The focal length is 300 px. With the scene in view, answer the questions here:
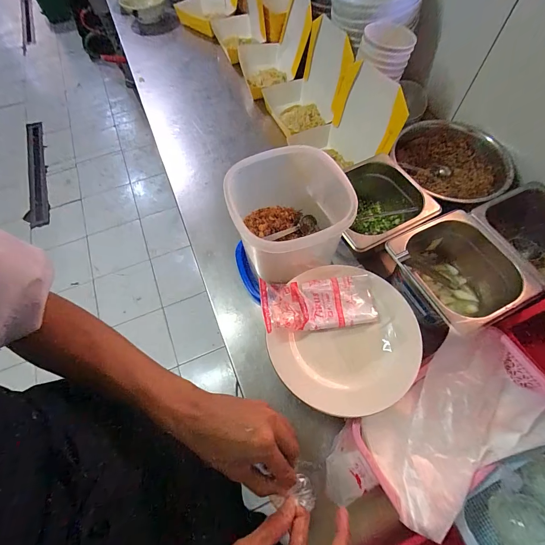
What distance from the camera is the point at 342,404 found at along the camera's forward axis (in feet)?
1.164

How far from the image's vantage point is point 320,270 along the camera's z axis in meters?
0.426

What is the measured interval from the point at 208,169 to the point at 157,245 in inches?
39.03

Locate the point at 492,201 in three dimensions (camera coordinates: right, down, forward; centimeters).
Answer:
(37.1, -12.1, 50.1)

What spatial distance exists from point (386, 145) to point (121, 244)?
1496 mm

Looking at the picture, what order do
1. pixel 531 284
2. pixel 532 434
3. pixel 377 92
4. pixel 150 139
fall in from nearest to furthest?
pixel 532 434 < pixel 531 284 < pixel 377 92 < pixel 150 139

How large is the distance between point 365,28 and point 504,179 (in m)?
0.370

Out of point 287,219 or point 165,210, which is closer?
point 287,219

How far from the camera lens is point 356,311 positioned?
1.347ft

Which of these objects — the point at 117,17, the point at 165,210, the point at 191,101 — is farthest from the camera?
the point at 165,210

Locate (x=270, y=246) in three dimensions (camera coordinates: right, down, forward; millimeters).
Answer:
(-2, -31, 360)

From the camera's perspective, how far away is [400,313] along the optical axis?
0.405m

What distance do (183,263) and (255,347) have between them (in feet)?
3.648

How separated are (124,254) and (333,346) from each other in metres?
1.480

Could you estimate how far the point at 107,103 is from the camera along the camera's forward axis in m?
2.201

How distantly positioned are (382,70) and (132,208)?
5.229 feet

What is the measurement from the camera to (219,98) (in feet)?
2.675

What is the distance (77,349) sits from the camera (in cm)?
31.0

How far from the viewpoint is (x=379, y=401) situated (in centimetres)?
35.2

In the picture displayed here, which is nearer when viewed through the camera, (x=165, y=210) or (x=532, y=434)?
(x=532, y=434)

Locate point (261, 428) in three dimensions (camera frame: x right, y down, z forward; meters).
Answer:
(-0.011, 0.152, 0.290)

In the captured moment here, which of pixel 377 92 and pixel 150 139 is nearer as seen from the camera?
pixel 377 92

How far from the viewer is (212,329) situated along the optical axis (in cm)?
137.0
